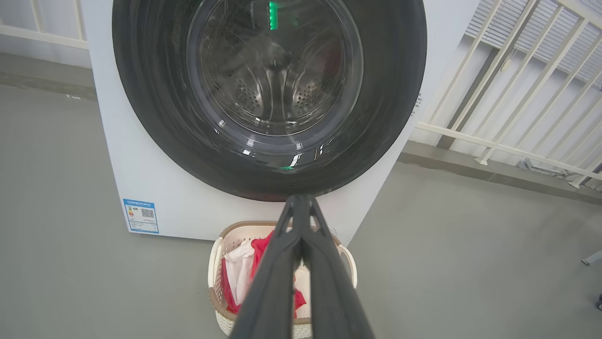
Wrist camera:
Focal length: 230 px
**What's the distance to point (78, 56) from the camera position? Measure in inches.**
44.7 inches

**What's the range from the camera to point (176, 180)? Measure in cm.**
50.6 centimeters

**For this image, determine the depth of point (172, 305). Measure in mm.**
499 millimeters

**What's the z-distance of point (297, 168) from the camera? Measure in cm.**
48.3 centimeters

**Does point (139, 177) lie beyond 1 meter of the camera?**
No

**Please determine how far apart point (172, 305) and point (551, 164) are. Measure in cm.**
271.1 centimeters

